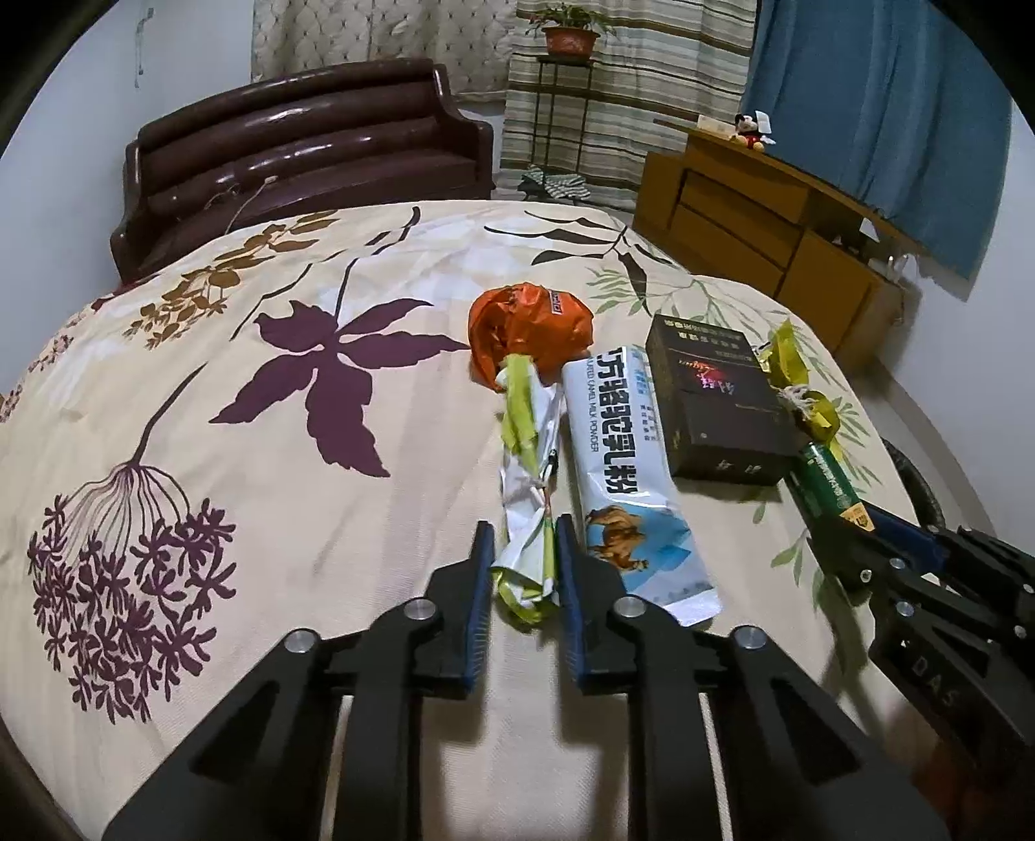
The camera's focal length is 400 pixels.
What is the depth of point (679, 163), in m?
1.416
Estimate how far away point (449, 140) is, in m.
1.674
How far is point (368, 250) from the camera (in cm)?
26.9
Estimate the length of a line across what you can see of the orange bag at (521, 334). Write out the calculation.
True span ≈ 5.4 cm
Edges: (470, 345), (591, 319)
Span in pixels = √((591 − 470)² + (345 − 319)²) = 124 px
